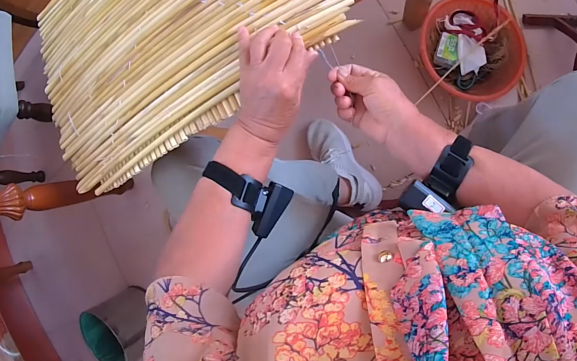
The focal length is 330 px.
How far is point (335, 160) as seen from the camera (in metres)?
0.73

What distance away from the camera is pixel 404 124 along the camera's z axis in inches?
13.70

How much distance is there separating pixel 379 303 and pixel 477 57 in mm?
688

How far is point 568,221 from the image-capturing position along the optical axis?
0.742 feet

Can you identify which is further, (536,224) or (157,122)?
(157,122)

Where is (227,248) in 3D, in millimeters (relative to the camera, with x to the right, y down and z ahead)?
(-67, 72, 342)

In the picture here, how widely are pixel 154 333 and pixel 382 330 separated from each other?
0.21 metres

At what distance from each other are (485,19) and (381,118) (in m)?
0.57

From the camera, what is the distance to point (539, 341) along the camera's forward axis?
13.1 centimetres

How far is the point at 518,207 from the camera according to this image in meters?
0.27

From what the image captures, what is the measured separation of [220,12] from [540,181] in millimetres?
428

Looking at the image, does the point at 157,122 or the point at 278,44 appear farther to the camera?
the point at 157,122

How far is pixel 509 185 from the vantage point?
277 millimetres

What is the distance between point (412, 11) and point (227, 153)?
0.57m

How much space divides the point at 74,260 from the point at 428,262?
55.06 inches

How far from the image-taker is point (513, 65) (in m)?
0.62

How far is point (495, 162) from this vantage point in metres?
0.29

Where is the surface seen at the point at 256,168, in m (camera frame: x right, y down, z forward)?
(-0.036, -0.013, 0.370)

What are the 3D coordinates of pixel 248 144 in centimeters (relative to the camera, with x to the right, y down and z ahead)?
(-4.5, -3.9, 36.2)

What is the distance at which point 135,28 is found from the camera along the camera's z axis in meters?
0.41
